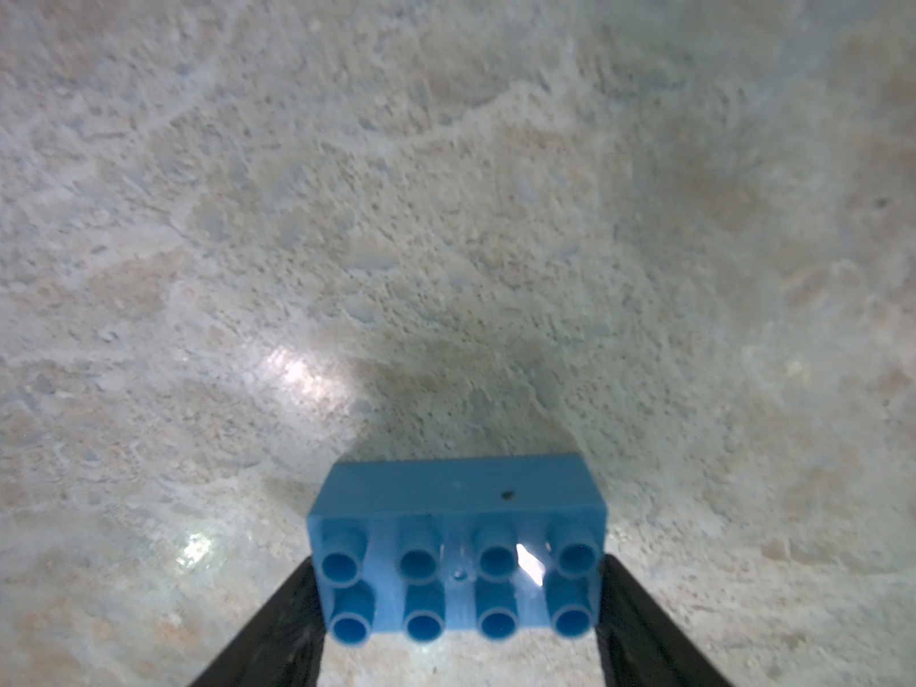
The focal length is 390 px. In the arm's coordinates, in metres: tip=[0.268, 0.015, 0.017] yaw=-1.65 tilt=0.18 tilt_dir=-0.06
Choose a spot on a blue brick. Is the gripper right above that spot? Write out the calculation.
Blue brick: at (457, 553)
Spot straight below the gripper: (459, 569)
Gap right in the image ≈ 0.000 m
Gap up in the image ≈ 0.014 m
Image right, in the arm's axes = (cos(yaw), sin(yaw)) = (cos(-1.65), sin(-1.65)) = (-0.079, -0.997)
Image up, in the arm's axes = (-sin(yaw), cos(yaw)) = (0.997, -0.079)
Move = gap right · image right + gap up · image up = 0.000 · (-0.079, -0.997) + 0.014 · (0.997, -0.079) = (0.014, -0.001) m
New position = tip + move = (0.268, 0.015) + (0.014, -0.001) = (0.282, 0.014) m
Distance to move = √(0.014² + (-0.001)²) = 0.014 m
Lined up (within 0.02 m)? 0.014 < 0.02, so yes
